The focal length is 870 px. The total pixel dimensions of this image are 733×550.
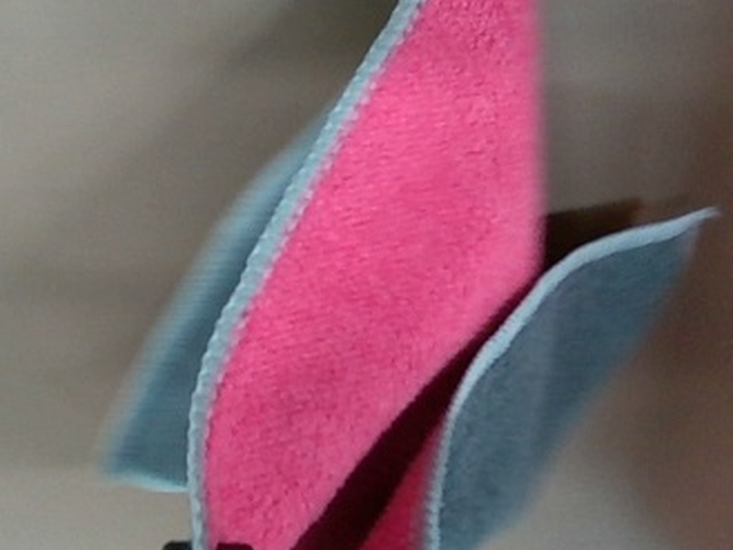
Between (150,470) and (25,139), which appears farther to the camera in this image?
(150,470)

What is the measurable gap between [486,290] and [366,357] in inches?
1.71

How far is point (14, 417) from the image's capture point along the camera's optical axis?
273 mm

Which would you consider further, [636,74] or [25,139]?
[636,74]

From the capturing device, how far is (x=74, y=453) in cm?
28.4

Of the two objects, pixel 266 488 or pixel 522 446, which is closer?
pixel 266 488

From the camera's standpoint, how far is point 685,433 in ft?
1.093

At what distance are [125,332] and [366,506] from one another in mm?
100

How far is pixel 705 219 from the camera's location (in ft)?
0.963

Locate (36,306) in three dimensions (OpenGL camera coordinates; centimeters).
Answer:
(-10.2, -1.0, -25.8)

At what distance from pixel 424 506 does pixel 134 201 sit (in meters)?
0.120

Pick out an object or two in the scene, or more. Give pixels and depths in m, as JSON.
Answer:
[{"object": "cloth", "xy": [388, 312], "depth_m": 0.218}]

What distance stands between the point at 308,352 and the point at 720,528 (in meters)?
0.235

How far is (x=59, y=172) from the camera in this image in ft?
0.796

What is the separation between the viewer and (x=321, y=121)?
25.3 centimetres

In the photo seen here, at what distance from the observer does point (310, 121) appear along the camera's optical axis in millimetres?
252

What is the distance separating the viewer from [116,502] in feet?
0.970

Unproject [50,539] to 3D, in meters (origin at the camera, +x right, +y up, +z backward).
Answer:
(-0.113, -0.095, -0.297)
